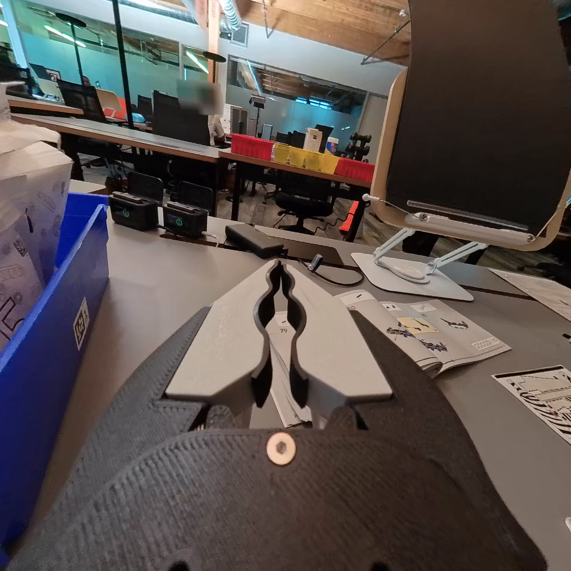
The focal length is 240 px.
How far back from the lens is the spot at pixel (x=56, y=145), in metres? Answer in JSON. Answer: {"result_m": 0.221}
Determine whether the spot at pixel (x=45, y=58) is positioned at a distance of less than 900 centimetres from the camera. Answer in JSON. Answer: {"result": true}
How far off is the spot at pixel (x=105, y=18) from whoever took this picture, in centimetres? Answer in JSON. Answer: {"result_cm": 470.0}
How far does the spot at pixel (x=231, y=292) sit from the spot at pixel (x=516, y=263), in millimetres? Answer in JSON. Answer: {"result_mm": 4824}
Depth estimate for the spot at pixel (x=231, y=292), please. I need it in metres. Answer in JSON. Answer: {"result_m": 0.104}
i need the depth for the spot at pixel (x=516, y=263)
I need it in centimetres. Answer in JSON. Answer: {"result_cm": 351.0}
